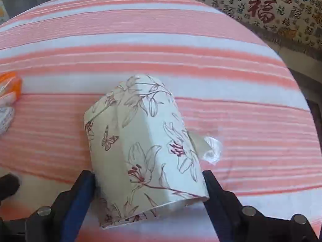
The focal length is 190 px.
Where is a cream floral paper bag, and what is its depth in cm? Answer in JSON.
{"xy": [148, 153], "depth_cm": 9.2}
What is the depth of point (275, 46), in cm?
59.2
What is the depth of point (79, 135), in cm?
13.7
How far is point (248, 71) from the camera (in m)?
0.165
